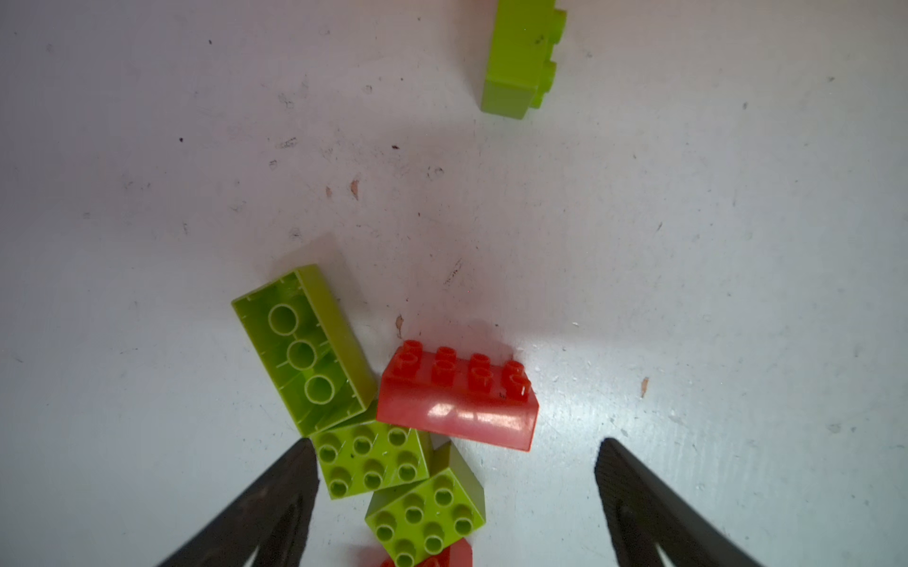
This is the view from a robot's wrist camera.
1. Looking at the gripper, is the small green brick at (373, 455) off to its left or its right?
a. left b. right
a. left
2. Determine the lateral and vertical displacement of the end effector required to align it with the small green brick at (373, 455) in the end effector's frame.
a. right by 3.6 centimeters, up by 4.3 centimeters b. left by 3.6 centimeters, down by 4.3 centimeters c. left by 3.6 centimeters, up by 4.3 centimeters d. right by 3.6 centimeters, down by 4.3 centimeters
b. left by 3.6 centimeters, down by 4.3 centimeters
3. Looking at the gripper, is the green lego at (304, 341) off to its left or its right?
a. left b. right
a. left
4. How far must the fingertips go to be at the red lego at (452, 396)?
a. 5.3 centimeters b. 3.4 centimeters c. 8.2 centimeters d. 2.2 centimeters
b. 3.4 centimeters
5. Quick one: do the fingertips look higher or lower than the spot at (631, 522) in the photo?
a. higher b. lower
a. higher
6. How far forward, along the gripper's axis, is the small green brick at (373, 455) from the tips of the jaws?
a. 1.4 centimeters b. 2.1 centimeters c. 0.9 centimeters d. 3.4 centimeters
d. 3.4 centimeters
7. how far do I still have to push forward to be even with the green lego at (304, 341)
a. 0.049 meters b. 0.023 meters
a. 0.049 meters
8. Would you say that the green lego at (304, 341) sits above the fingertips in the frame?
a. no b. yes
b. yes
